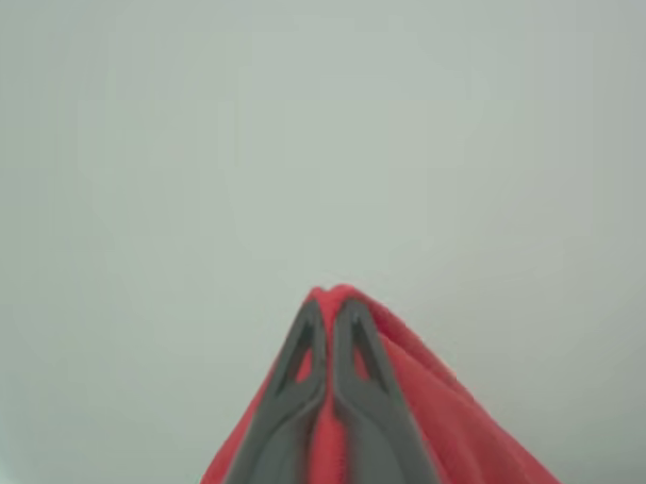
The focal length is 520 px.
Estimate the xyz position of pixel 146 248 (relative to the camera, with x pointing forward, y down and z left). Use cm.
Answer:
(57.7, 0.8, 19.4)

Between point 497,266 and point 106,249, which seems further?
point 106,249

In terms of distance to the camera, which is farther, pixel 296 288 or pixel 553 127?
pixel 296 288

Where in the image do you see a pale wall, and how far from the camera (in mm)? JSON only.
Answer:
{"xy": [383, 109], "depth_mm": 456}

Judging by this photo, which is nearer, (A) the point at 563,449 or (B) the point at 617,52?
(B) the point at 617,52

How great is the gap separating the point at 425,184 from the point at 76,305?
450 mm

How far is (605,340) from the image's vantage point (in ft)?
1.46

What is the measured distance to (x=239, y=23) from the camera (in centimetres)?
47.6

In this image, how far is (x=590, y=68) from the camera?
0.40 metres

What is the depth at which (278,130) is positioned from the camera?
1.612ft

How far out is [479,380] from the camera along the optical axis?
49.0cm

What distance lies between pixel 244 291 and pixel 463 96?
285mm

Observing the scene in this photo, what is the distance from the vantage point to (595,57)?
0.40 m

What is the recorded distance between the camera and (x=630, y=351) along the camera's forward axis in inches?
17.31

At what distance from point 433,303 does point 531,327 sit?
8.9 centimetres

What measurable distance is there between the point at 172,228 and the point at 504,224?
1.094 feet

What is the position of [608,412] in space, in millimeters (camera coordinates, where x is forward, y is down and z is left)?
(459, 156, -263)

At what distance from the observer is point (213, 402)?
1.993 feet
